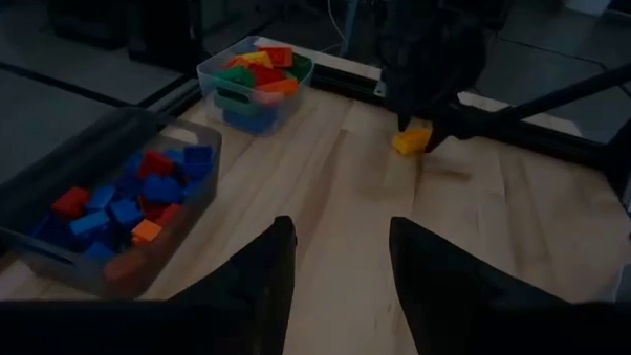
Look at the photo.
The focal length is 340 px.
| the surface at (x=552, y=195) range from camera | 53.6 centimeters |
| the surface at (x=142, y=133)/the surface at (x=164, y=224) closer to camera | the surface at (x=164, y=224) |
| lens-to-surface at (x=95, y=235) distance | 32.7 centimeters |
| line length the surface at (x=552, y=195) to the surface at (x=142, y=133) | 61.4 centimeters |
| the surface at (x=553, y=198) range from camera | 53.2 centimeters |
| depth at the surface at (x=321, y=316) | 33.1 centimeters |
